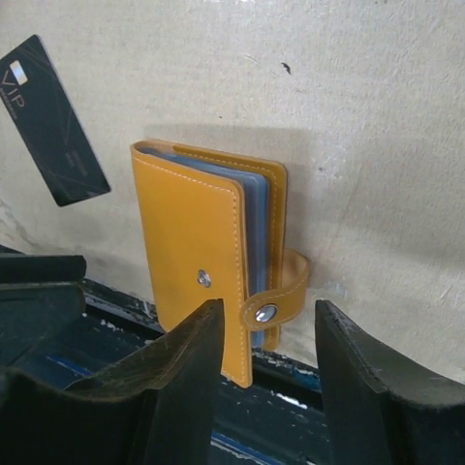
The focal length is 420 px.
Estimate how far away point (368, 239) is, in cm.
17.6
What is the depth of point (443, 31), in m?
0.132
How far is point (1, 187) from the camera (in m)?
0.281
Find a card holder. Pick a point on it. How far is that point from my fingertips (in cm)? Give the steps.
Where the fingertips would meet: pixel (267, 312), depth ≈ 14.8 cm
Card holder: pixel (192, 201), depth ≈ 17.0 cm
Forward = object depth - fingertip depth = 17.0 - 14.8 = 2.2 cm
Right of the fingertips ≈ -3.1 cm
Down from the fingertips ≈ -4.1 cm
Distance = sqrt(forward^2 + right^2 + down^2) = sqrt(2.2^2 + (-3.1)^2 + (-4.1)^2) = 5.6 cm
